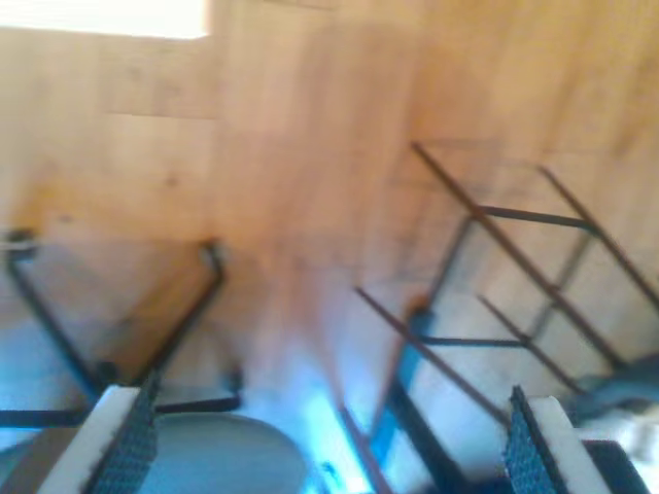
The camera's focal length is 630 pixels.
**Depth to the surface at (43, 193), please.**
388mm

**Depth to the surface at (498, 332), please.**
672mm

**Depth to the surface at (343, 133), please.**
450mm

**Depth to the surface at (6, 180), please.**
375mm

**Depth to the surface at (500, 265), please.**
614mm

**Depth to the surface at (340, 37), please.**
404mm

